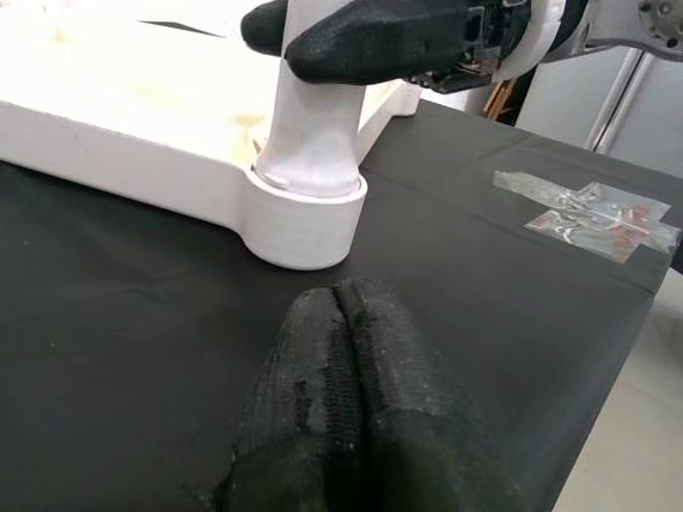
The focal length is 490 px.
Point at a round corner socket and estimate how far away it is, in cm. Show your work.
Position in the image: (296, 232)
Edge pixels: (240, 217), (357, 225)
Apparent span = √((357 - 240)² + (225 - 217)²) = 117 px
Actual span ≈ 6.0 cm
Distance = focal length · actual span / apparent span = 490 · 6.0 / 117 = 25.1 cm
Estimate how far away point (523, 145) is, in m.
0.554
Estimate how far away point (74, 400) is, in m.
0.165
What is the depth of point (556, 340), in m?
0.236
